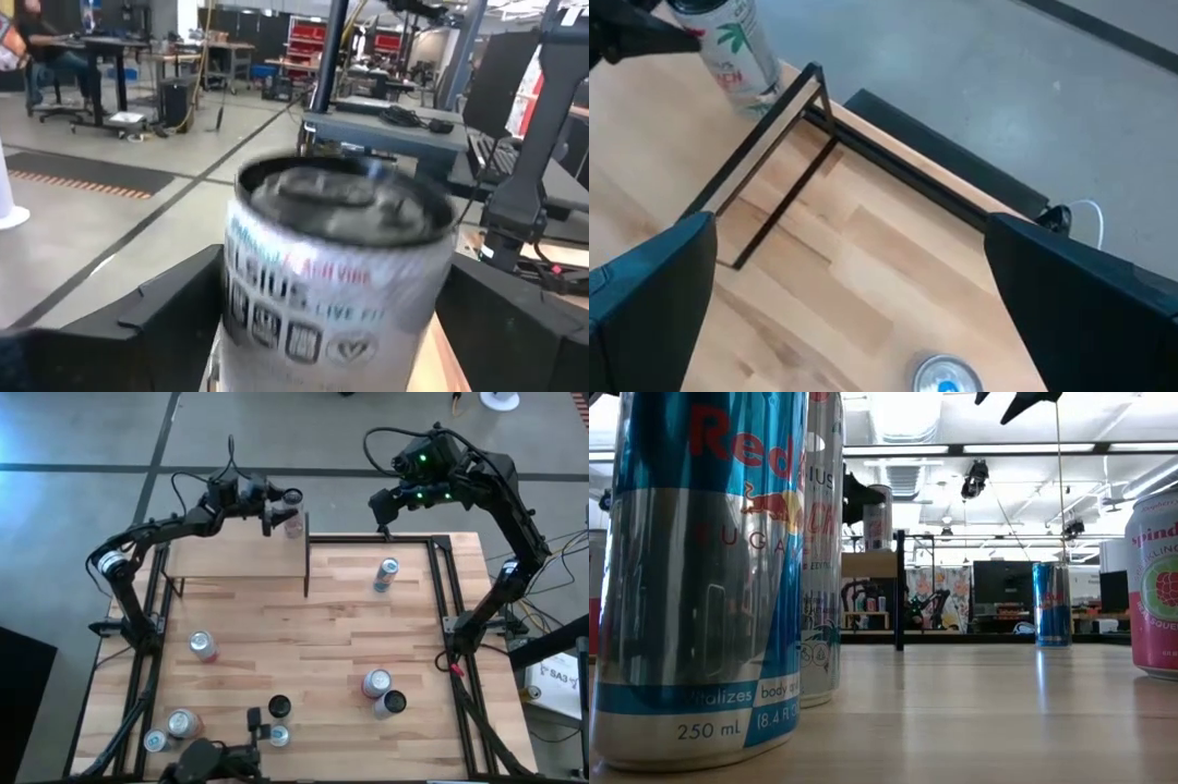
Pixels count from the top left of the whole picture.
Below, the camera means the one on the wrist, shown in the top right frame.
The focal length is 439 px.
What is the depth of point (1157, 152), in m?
1.330
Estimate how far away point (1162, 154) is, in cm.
132.8
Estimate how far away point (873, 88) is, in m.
1.559
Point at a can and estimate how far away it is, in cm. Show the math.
Pixel: (723, 23)
Edge pixels: (700, 49), (756, 14)
Size in the image = √((756 − 700)² + (49 − 14)²) = 66 px
Physical size ≈ 5.1 cm
Distance from the camera = focal length × physical size / size in the image = 439 × 5.1 / 66 = 33.9 cm
